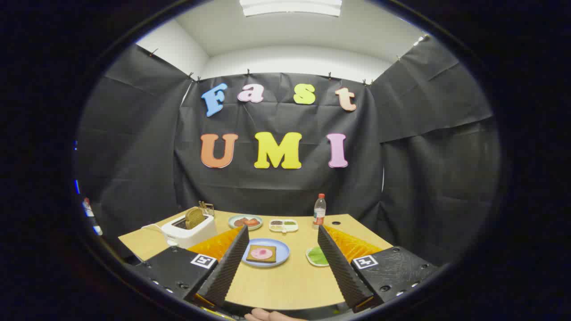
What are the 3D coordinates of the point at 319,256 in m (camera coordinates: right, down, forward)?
(0.111, 0.399, 0.422)

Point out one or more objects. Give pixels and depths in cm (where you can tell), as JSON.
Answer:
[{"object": "white toaster", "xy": [187, 232], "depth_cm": 27.2}, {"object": "clear bottle", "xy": [319, 211]}, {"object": "blue plate", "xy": [282, 256], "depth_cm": 41.7}, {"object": "white divided tray", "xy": [283, 225], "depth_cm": 73.5}, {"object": "small pale tray", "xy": [311, 258], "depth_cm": 40.7}, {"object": "greenish plate", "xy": [245, 221], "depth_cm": 73.1}]

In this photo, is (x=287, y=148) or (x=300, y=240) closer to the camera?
(x=300, y=240)

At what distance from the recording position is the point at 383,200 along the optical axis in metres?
0.970

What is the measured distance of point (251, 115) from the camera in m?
1.084

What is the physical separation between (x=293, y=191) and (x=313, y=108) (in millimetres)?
798

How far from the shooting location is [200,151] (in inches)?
40.03

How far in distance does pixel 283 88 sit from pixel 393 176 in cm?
124.6

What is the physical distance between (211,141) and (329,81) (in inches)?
49.26

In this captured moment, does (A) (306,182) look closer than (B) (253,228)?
No

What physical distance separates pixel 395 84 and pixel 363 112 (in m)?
0.473

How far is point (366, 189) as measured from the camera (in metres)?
1.055

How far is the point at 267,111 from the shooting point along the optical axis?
109.2 centimetres

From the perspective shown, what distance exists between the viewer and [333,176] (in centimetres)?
108.9

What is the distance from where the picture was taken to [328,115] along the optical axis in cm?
110.5

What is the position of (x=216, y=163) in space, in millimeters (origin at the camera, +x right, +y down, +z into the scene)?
(-579, -3, 1028)

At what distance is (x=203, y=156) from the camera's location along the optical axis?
1013mm

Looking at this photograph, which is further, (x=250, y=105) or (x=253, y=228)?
(x=250, y=105)
